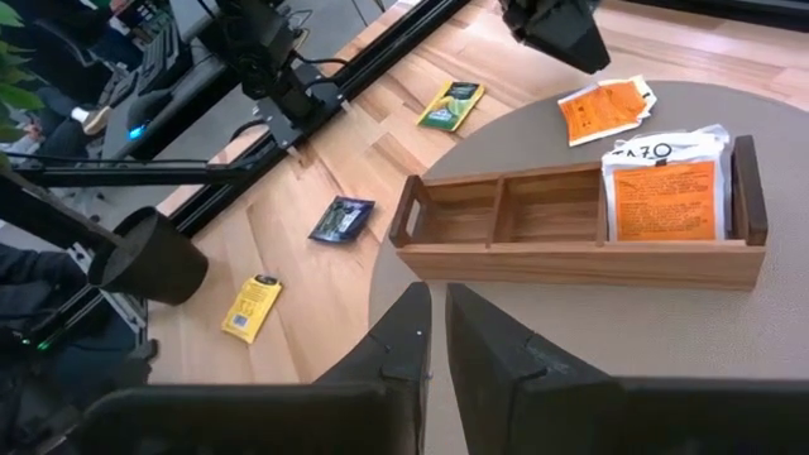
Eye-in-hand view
In this photo, the way the orange-and-white packet at (608, 108) must go, left or right, to reach the yellow-green packet at (450, 106) is left.
Decreasing the gripper's distance from the brown wooden tray at (501, 226) requires a lateral move to the right.
Sliding the yellow-green packet at (450, 106) over to the brown wooden tray at (501, 226) would move it in the image in this vertical direction: down.
Distance to the camera of the brown wooden tray at (501, 226), compared with the yellow-green packet at (450, 106): closer.
In image terms, the vertical direction the brown wooden tray at (501, 226) must move to reach the orange-and-white packet at (608, 108) is up.
